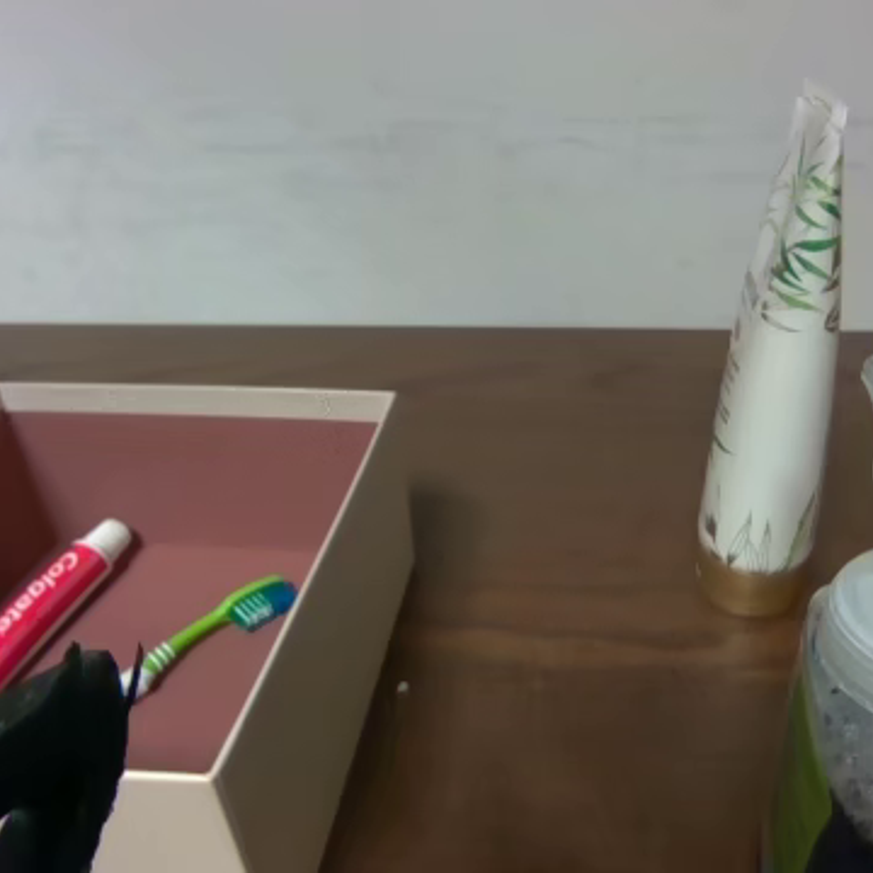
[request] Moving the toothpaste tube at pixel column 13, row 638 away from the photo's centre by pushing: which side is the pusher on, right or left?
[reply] right
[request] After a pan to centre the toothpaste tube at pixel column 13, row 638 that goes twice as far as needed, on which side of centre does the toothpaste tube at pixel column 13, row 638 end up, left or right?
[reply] right
